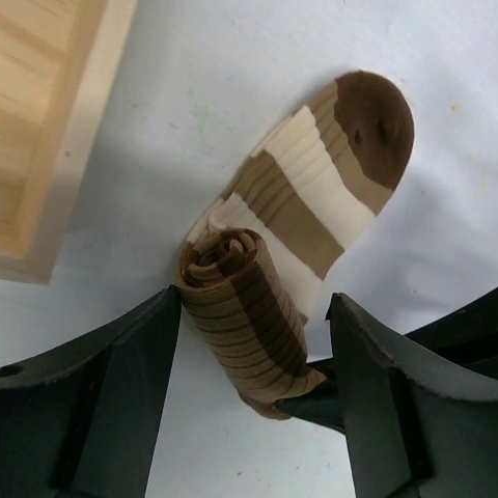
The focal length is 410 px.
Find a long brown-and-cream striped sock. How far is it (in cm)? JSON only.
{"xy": [258, 254], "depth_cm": 15.7}
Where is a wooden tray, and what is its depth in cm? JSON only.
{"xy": [28, 66], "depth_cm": 12.4}
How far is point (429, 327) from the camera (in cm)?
17.0
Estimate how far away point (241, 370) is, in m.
0.168
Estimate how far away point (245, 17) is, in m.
0.163
